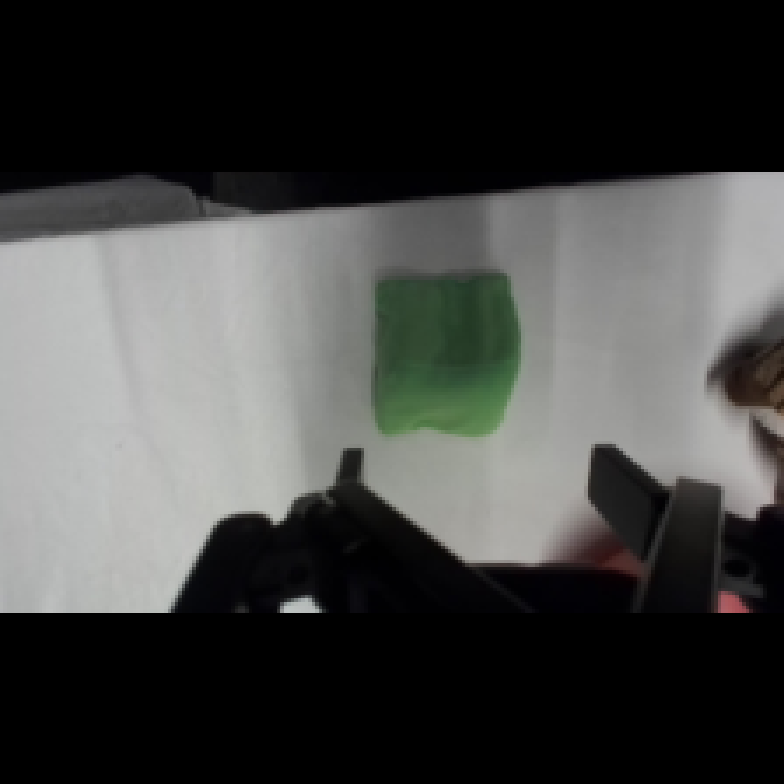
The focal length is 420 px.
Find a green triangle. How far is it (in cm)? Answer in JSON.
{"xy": [446, 351], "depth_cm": 22.6}
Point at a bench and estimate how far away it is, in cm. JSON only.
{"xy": [176, 386], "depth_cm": 27.2}
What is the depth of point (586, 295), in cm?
25.8
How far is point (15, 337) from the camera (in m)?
0.264
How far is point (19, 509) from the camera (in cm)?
29.2
